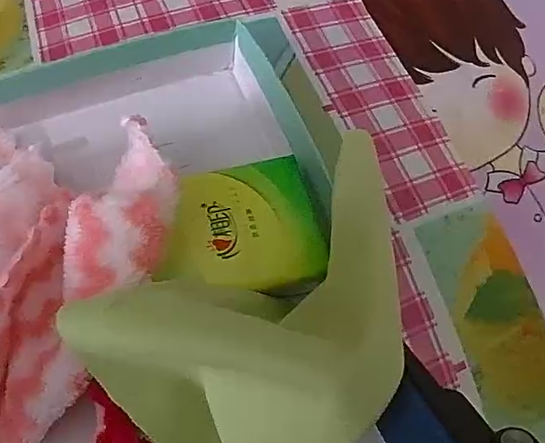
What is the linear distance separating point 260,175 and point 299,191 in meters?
0.015

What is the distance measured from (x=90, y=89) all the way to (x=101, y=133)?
20 mm

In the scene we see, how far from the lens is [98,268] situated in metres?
0.134

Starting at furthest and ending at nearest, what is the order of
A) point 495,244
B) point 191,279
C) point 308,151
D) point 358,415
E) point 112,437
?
point 495,244 > point 308,151 > point 191,279 > point 112,437 > point 358,415

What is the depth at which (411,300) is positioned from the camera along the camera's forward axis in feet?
0.631

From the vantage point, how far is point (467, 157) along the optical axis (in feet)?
0.724

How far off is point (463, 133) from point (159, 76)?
0.470 ft

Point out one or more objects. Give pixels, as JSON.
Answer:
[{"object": "green cloth", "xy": [264, 369]}]

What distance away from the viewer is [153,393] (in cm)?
11.9

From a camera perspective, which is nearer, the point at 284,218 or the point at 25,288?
the point at 25,288

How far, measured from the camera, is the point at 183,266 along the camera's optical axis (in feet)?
0.528

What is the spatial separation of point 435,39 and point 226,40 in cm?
11.6

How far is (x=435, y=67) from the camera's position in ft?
0.788

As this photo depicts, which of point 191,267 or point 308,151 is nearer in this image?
point 191,267

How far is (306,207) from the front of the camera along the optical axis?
0.175 metres

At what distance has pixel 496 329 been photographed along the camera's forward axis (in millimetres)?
190

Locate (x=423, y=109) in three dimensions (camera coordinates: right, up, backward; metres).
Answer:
(0.074, 0.051, -0.231)

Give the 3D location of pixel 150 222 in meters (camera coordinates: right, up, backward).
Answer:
(-0.033, 0.000, -0.135)
